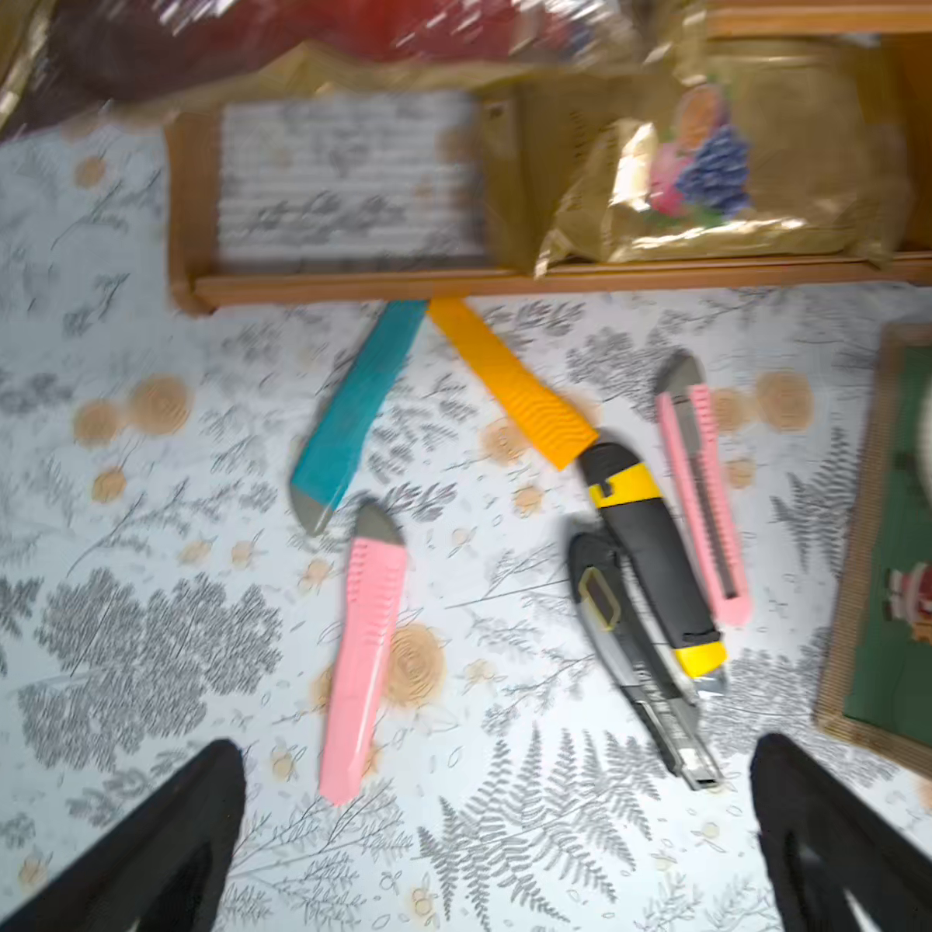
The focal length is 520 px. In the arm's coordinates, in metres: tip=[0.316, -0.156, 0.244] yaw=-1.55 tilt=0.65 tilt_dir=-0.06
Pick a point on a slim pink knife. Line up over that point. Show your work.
Slim pink knife: at (377, 558)
Spot straight below the gripper: (469, 620)
Gap right in the image ~ -0.055 m
Gap up in the image ~ 0.035 m
Image right, in the arm's axes = (cos(yaw), sin(yaw)) = (cos(-1.55), sin(-1.55)) = (0.021, -1.000)
Image up, in the arm's axes = (-sin(yaw), cos(yaw)) = (1.000, 0.021)
Move = gap right * image right + gap up * image up = -0.055 * (0.021, -1.000) + 0.035 * (1.000, 0.021) = (0.034, 0.056) m
Goal = tip + move = (0.316, -0.156) + (0.034, 0.056) = (0.350, -0.100) m
Length of the move = sqrt(0.034**2 + 0.056**2) = 0.066 m
Lined up to begin with (within 0.02 m)? 0.066 >= 0.02, so no
